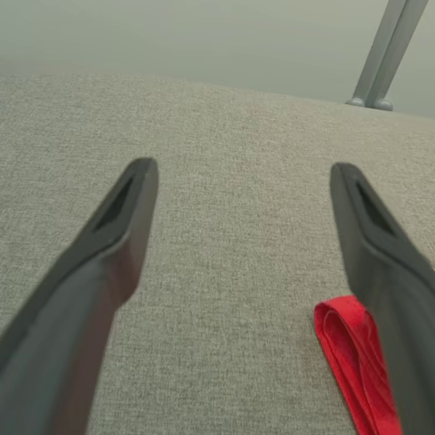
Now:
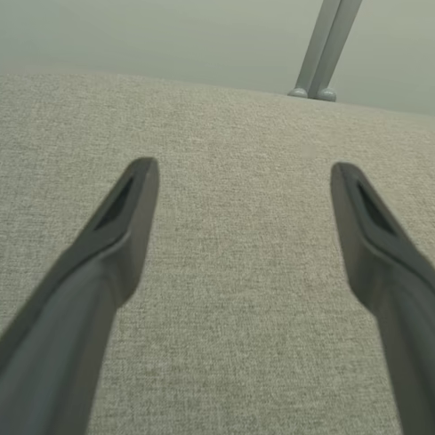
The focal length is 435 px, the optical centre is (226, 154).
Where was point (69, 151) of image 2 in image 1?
[166, 147]
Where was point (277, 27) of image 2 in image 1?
[337, 39]
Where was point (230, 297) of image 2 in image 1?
[306, 273]
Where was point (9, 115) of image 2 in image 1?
[114, 115]
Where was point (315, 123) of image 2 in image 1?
[376, 130]
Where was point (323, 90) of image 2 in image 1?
[380, 100]
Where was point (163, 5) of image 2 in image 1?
[232, 19]
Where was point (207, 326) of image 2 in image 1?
[287, 295]
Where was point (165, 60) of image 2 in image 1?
[231, 69]
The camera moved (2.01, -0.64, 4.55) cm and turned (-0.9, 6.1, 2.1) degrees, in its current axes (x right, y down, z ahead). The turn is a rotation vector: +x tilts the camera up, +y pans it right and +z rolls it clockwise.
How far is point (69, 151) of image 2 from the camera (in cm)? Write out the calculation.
Same point in image 1: (166, 147)
Lens distortion: small
Without the rotation = (166, 147) rotated by (0.9, -6.1, -2.1) degrees = (118, 143)
Parallax in x = 118 - 69 = 49 px
Pixels from centre = 118 - 226 = -108 px
Depth = (focal length · move right - pixels from centre · move ahead) / parallax = (435 · 2.01 - (-108) · 4.55) / 49 = (874.35 - (-491.4)) / 49 = 1365.75 / 49 = 27.9 cm
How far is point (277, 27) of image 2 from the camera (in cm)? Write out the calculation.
Same point in image 1: (337, 39)
Lens distortion: small
Without the rotation = (337, 39) rotated by (0.9, -6.1, -2.1) degrees = (285, 31)
Parallax in x = 285 - 277 = 8 px, too small to triangulate
Depth ≈ 69.2 cm
